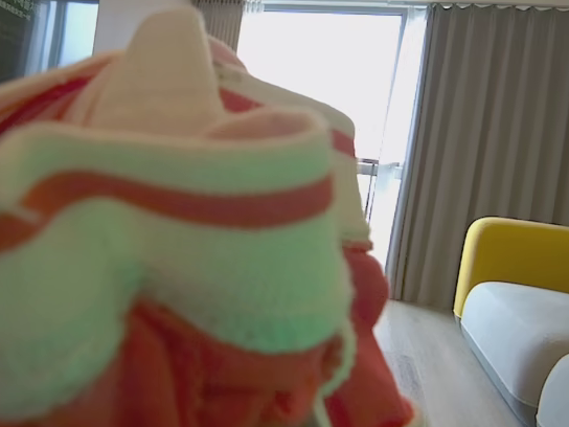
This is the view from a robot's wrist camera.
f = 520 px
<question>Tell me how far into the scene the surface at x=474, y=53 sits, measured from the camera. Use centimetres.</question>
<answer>342.5 cm</answer>
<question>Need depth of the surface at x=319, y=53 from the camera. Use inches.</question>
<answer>143.6 in</answer>
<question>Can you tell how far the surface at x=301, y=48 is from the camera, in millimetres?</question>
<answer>3663 mm</answer>
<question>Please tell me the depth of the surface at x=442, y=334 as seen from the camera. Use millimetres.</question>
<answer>2781 mm</answer>
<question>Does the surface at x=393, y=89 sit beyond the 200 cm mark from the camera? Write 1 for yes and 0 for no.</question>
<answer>1</answer>
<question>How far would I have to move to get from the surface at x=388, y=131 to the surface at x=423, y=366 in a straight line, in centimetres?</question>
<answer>177.4 cm</answer>
